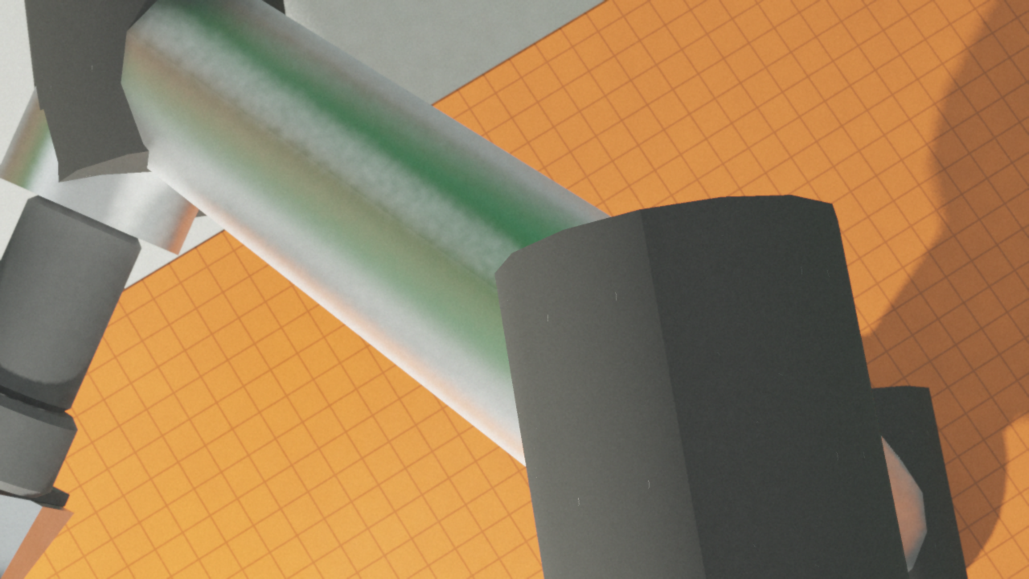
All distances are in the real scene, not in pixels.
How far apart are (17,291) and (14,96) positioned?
1211 mm

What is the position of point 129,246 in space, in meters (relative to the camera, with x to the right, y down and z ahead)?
(-0.148, -0.017, 0.836)

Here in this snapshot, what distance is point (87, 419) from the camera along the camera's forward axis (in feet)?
3.75

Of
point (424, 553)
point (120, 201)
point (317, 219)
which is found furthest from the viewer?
point (424, 553)

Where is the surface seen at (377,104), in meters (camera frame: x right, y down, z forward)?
(-0.045, -0.061, 0.717)

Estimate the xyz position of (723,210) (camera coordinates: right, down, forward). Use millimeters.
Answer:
(56, -21, 579)

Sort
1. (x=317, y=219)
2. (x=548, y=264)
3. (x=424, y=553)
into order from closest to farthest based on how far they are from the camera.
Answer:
(x=548, y=264) < (x=317, y=219) < (x=424, y=553)

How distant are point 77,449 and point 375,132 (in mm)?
496

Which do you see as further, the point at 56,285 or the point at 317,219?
the point at 56,285

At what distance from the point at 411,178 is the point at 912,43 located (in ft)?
1.89

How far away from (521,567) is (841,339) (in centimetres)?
55.8

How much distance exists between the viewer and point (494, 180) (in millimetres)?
668

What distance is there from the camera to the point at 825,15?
3.909 feet

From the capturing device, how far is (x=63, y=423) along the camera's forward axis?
2.727ft

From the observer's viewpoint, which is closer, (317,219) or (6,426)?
(317,219)

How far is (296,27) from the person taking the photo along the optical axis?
782mm

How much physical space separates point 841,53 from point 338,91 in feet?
1.71

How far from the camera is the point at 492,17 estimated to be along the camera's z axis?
6.572 feet

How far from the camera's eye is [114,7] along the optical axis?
802 millimetres

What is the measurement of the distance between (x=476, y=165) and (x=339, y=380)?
486 millimetres

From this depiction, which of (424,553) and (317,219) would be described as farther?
(424,553)

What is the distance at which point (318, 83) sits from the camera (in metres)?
0.73

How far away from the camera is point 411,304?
65.8 cm
